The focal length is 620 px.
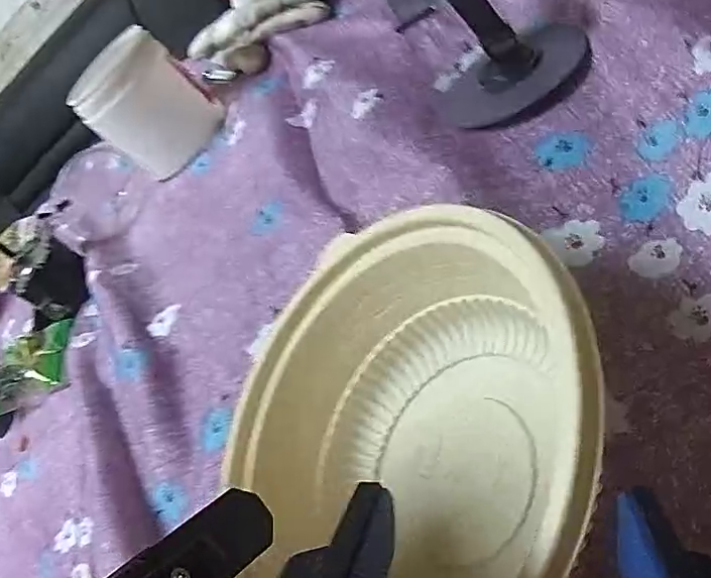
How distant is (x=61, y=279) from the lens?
468 mm

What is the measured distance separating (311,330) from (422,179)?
9.7 cm

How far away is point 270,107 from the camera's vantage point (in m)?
0.43

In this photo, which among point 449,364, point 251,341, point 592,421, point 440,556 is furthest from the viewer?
point 251,341

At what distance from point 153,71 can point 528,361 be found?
388 millimetres

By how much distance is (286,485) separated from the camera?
216 millimetres

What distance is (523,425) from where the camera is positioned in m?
0.18

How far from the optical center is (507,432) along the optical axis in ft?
0.61

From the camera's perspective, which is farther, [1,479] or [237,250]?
[1,479]

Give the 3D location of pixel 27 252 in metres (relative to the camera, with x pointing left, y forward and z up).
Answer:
(0.284, 0.479, 0.035)

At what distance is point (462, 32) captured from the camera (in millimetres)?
349

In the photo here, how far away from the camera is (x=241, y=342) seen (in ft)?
1.04

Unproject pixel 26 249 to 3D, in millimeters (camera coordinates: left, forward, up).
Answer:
(286, 480, 38)

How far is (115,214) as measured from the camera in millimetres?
533

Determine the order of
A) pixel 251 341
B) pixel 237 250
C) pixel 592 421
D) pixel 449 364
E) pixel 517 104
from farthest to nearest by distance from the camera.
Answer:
pixel 237 250
pixel 251 341
pixel 517 104
pixel 449 364
pixel 592 421

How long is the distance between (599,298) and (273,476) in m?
0.13

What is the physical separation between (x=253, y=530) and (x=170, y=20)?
145.2 cm

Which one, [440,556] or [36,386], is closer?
[440,556]

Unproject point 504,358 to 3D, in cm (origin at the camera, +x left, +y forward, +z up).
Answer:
(-4.8, 19.6, -2.3)

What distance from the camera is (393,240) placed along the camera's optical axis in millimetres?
199

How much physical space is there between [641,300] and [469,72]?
0.592 ft

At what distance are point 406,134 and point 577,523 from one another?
9.23 inches
